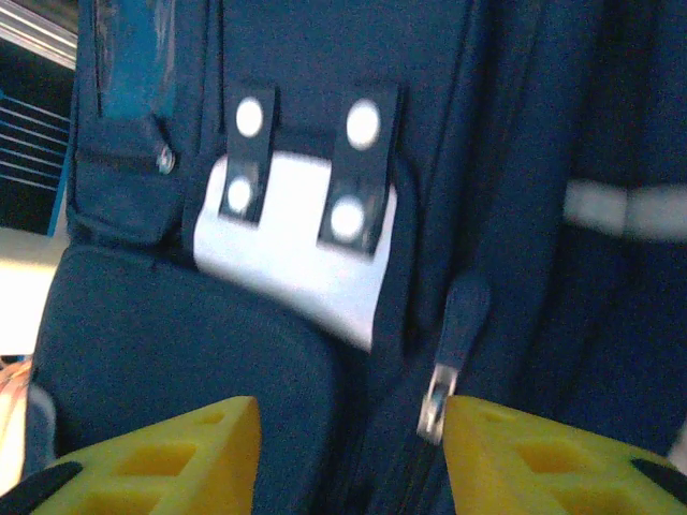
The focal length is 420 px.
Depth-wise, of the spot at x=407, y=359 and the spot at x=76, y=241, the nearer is the spot at x=407, y=359.
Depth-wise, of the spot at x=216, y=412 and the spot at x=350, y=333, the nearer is the spot at x=216, y=412.
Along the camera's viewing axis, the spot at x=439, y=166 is 13.3 centimeters out.
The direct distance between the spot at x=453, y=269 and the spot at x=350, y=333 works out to 4.2 centimeters.
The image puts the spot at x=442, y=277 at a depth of 13.5 centimeters.
